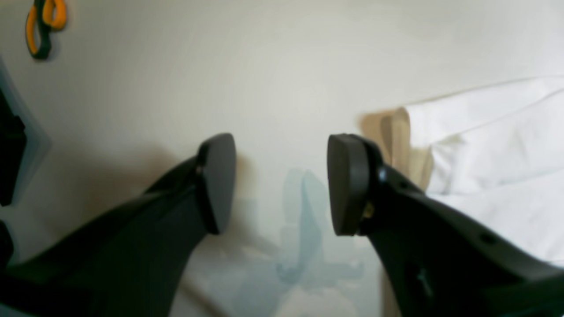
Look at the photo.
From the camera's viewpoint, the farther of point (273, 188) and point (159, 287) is point (273, 188).
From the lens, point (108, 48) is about 28 centimeters away.
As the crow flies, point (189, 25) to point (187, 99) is 8 centimeters.
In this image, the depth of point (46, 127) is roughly 32 centimeters.
